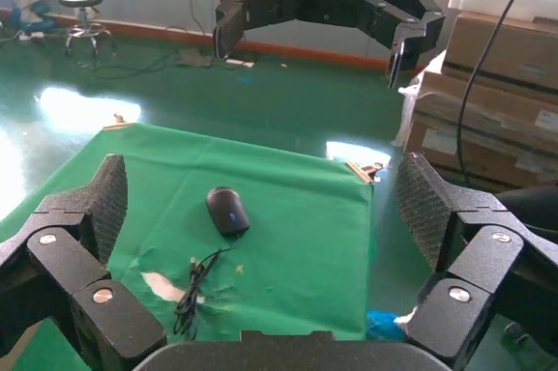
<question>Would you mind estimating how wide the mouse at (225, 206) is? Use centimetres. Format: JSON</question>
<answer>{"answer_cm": 5.9}</answer>
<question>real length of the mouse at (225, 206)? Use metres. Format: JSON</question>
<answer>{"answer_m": 0.089}</answer>
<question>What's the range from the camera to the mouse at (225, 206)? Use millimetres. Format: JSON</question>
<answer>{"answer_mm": 709}</answer>
